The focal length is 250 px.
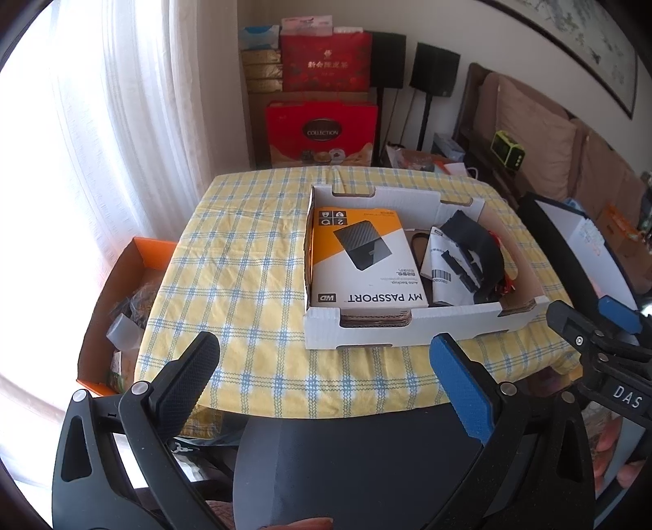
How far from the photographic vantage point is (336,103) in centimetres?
60.9

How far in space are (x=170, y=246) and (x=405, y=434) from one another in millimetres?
459

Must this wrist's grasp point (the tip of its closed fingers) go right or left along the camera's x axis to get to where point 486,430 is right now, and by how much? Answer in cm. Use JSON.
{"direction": "right", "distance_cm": 4.9}

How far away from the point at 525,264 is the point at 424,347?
0.523 ft

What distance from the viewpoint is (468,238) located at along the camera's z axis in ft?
0.924

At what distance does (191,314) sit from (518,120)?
123.1cm

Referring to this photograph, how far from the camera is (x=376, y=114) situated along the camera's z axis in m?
0.637

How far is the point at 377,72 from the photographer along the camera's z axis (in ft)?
2.162

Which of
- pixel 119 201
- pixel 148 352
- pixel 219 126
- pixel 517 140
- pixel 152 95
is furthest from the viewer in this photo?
pixel 517 140

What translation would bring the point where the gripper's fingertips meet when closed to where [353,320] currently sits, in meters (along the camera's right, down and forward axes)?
(0.022, 0.007, 0.059)

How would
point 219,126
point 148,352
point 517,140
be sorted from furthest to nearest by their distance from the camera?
1. point 517,140
2. point 219,126
3. point 148,352

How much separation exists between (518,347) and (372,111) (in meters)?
0.689

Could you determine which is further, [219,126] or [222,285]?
[219,126]

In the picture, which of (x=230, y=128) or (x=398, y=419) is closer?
(x=398, y=419)

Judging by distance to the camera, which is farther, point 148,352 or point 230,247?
point 230,247

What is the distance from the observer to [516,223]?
0.375 metres

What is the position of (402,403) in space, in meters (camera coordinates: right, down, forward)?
(0.070, 0.122, 0.193)

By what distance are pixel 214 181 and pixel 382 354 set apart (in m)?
0.416

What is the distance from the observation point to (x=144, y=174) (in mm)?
377

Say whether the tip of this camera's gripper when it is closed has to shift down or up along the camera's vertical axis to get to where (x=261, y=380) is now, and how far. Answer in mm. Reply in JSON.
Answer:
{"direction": "down", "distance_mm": 66}

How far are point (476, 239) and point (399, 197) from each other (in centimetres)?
11.2

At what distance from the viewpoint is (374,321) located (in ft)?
0.619

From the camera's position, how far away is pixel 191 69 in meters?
0.292

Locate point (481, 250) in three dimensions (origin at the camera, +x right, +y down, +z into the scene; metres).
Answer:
(0.191, -0.018, 0.264)

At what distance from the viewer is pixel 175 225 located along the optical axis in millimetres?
499

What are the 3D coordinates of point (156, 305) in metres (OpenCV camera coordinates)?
(-0.202, 0.048, 0.254)

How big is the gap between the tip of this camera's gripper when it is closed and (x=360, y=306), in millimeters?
79
